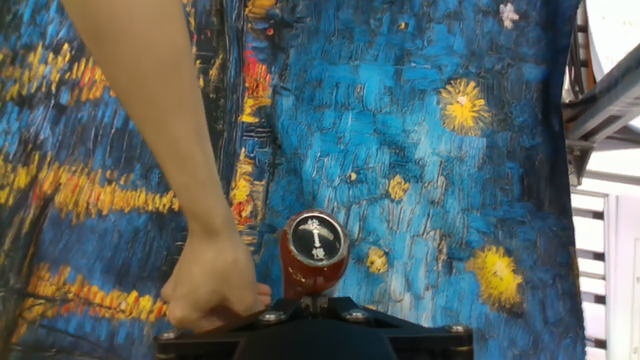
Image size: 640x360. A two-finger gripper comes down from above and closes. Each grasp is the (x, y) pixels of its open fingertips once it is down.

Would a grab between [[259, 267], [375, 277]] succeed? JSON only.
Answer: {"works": true}

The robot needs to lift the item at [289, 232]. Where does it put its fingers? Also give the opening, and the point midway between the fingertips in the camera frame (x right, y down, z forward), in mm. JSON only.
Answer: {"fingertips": [[287, 309], [342, 204]], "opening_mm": 80, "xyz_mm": [-5, 56, 313]}

